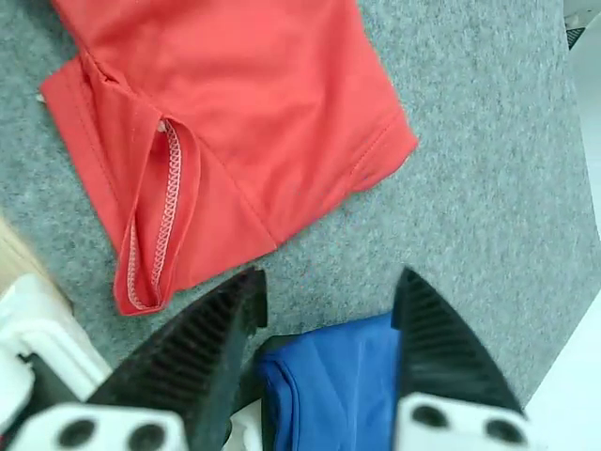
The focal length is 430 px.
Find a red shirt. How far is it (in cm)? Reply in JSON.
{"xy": [220, 122], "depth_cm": 23.7}
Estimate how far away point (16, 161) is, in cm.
19.5
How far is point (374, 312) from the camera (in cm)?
33.0
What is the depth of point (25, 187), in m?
0.198
